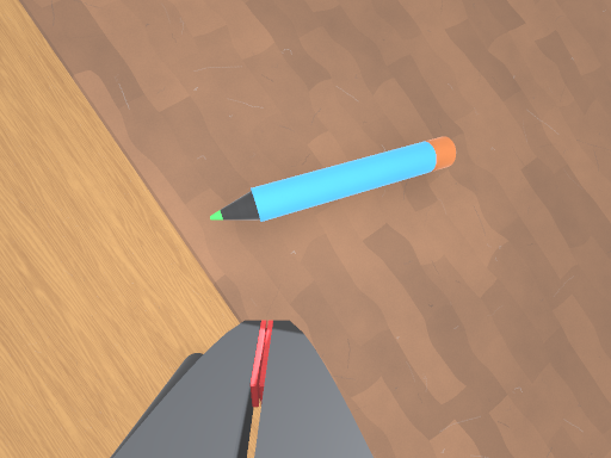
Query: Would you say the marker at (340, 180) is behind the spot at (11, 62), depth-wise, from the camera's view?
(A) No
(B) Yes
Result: A
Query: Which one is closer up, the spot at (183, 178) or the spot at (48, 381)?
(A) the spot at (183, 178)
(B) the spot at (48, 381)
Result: A
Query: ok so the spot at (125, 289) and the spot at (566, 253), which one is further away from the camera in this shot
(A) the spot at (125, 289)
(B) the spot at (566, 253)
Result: A
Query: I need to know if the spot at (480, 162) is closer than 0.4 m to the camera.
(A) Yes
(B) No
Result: A
